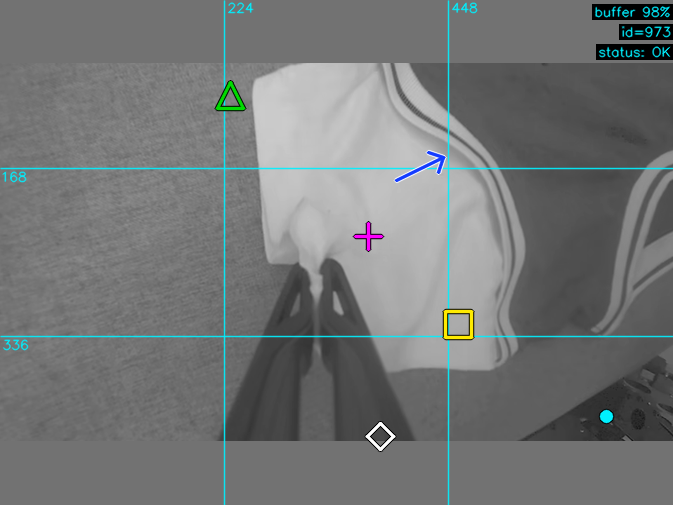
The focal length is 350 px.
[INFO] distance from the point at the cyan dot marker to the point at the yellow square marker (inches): 16.2
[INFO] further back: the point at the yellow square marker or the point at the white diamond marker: point at the yellow square marker
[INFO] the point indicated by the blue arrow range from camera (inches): 6.2
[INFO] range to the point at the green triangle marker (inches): 5.4
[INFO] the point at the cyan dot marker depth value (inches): 16.2
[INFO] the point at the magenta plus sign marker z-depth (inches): 5.7
